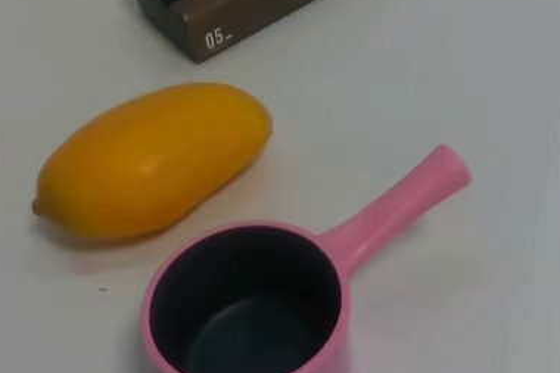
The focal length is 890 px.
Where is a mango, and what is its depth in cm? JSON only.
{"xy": [145, 161], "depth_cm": 41.9}
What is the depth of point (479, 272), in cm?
43.6
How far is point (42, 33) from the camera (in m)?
0.55
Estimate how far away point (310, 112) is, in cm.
50.5
